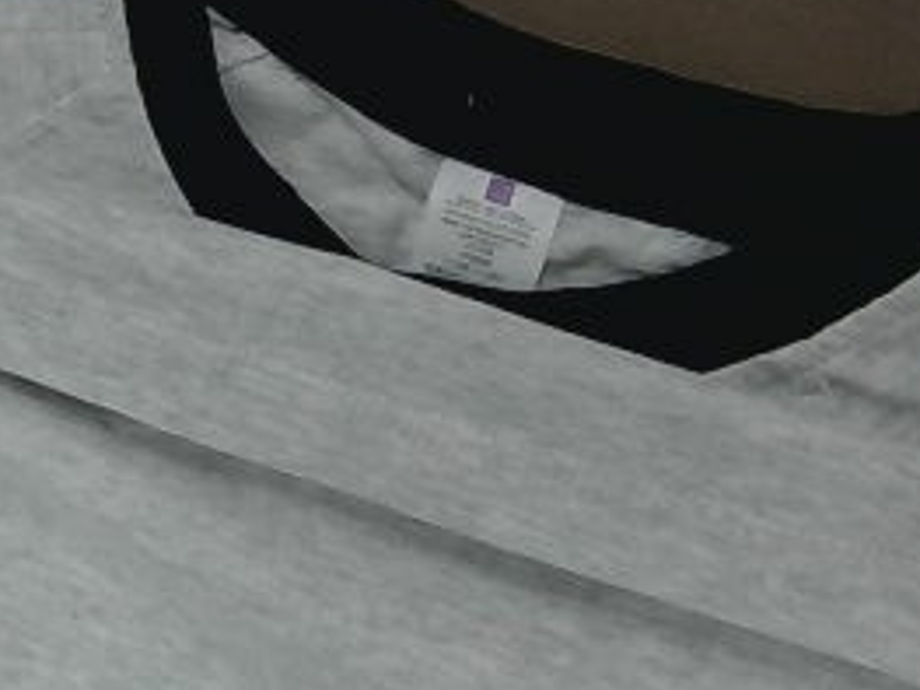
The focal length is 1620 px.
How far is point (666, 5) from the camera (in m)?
0.317
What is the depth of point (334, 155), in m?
0.330
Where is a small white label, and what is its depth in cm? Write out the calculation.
Position in the image: (484, 236)
Edge pixels: (425, 211), (547, 252)
Size in the image = √((547 - 425)² + (252 - 211)²) = 129 px
Actual size ≈ 2.6 cm
Distance from the camera = focal length × actual size / size in the image = 1620 × 2.6 / 129 = 32.7 cm
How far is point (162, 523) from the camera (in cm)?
33.6
